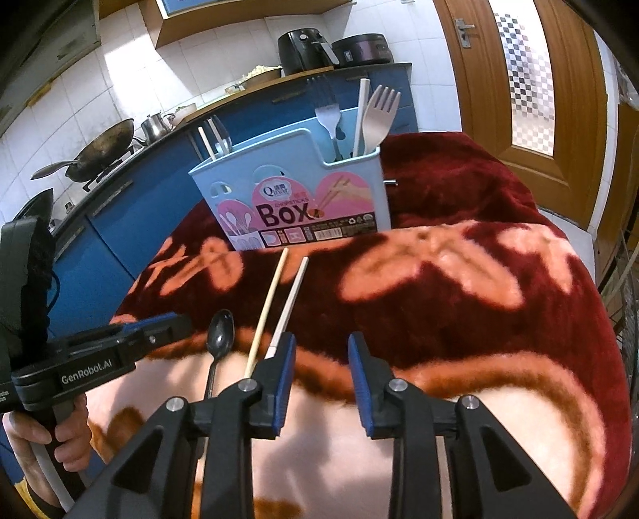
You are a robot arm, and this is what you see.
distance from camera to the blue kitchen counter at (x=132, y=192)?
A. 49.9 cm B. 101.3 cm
A
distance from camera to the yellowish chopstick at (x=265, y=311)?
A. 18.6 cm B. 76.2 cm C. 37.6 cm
A
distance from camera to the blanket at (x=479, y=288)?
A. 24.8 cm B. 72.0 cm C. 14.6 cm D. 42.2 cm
C
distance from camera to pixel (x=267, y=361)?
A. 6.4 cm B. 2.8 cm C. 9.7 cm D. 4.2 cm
C
